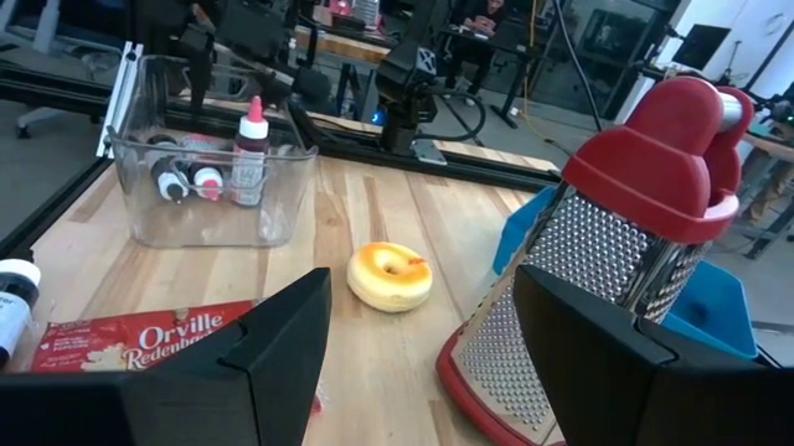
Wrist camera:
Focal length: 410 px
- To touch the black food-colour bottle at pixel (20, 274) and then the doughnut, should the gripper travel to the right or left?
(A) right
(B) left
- (A)
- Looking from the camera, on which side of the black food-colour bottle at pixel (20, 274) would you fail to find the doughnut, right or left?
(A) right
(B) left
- (B)
